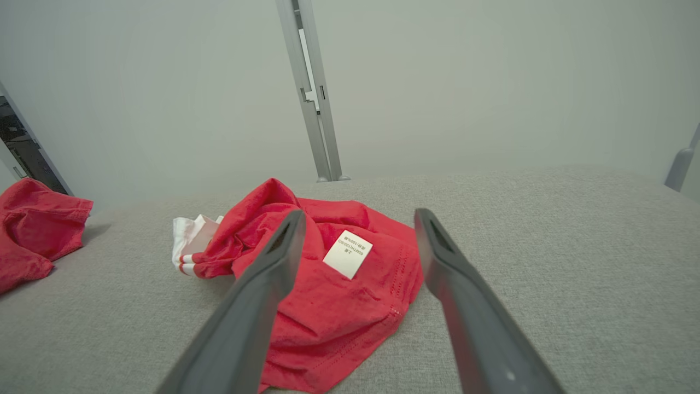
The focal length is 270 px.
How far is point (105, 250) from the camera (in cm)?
39.5
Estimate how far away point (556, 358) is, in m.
0.182
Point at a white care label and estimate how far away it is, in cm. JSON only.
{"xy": [346, 255], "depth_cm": 20.8}
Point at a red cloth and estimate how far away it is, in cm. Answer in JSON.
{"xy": [50, 238], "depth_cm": 39.5}
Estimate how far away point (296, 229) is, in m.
0.097
